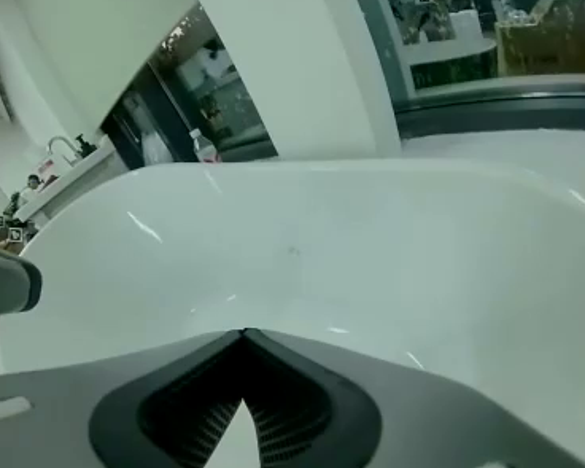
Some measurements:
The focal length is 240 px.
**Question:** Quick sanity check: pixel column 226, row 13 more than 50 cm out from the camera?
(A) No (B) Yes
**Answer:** A

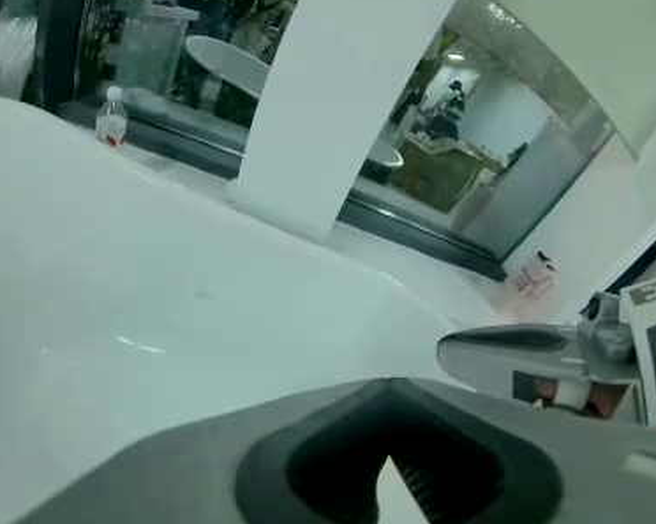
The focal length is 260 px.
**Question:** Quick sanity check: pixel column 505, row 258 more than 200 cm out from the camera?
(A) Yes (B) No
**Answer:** B

